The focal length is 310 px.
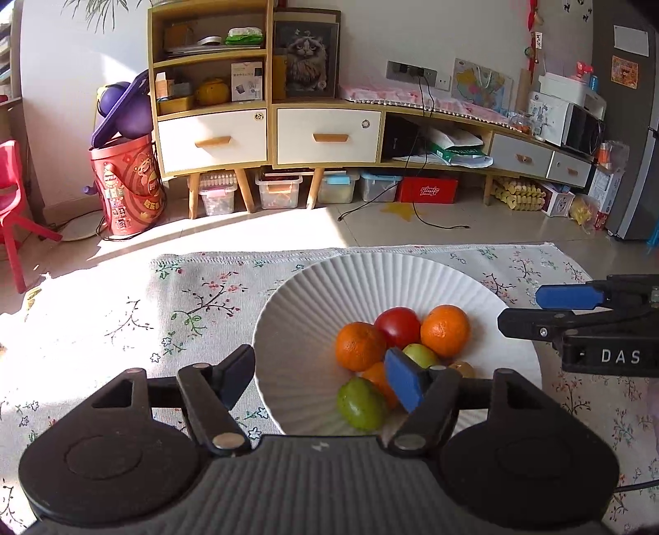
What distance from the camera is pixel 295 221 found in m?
1.088

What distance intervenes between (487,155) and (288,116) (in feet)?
2.861

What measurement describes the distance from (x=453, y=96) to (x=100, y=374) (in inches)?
63.72

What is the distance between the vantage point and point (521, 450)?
49mm

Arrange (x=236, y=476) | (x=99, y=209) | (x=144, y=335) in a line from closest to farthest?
(x=236, y=476) < (x=144, y=335) < (x=99, y=209)

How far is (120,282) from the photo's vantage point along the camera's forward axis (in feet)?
0.893

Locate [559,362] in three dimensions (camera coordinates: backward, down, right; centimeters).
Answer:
(-23.5, 8.3, 24.5)

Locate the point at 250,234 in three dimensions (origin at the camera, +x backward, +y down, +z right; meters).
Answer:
(-1.018, -0.160, -0.238)

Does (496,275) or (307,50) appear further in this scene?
(307,50)

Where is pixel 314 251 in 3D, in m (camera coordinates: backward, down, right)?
(-0.355, -0.035, -0.007)

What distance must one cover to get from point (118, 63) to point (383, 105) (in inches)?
42.91

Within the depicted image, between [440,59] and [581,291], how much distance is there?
142.7 cm

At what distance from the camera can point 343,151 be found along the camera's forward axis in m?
1.016

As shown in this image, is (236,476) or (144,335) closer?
(236,476)

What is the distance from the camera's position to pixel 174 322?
0.250m

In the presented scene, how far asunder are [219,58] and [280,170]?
0.485 metres

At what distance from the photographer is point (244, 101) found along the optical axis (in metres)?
0.934

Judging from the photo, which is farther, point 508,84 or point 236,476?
point 508,84

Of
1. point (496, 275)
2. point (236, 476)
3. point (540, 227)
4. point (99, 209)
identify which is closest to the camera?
point (236, 476)

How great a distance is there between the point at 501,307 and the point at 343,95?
3.573 feet

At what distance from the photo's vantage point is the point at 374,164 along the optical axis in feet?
3.512

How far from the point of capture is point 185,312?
26.0 centimetres

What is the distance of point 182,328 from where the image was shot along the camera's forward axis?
0.814 ft
